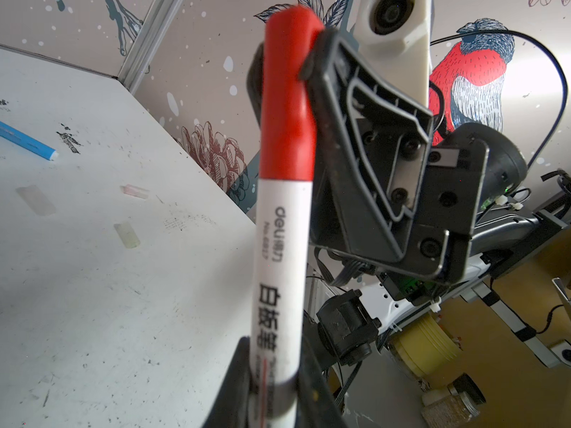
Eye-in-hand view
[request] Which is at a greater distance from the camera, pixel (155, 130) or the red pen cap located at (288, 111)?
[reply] pixel (155, 130)
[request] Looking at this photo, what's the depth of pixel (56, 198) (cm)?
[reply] about 29.6 centimeters
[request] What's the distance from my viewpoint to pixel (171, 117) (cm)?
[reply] about 69.8 centimeters
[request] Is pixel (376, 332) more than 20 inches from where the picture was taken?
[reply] no
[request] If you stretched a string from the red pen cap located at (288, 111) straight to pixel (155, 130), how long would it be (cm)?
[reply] about 66.0 centimeters
